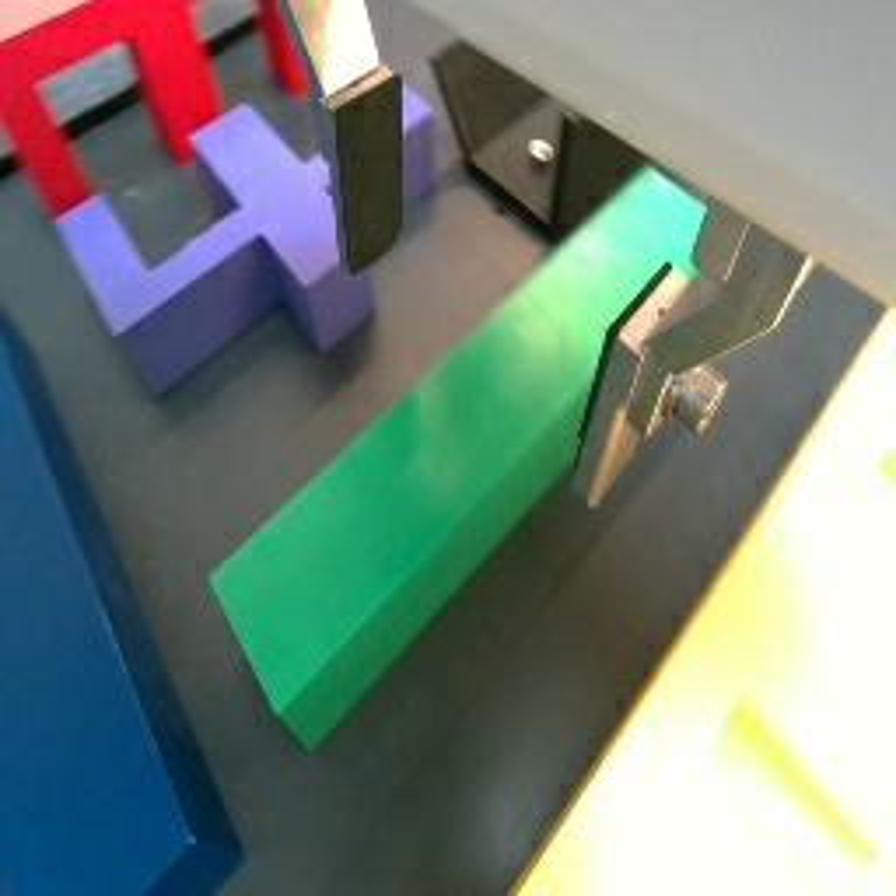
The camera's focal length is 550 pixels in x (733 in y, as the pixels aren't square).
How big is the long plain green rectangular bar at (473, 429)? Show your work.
True span ≈ 19.6 cm
Opposite edges: (256, 670), (686, 196)
Span in the image = sqrt((686 - 256)^2 + (670 - 196)^2) = 640 px
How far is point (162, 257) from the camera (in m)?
0.262
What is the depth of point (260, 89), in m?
0.319
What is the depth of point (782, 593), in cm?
12.7
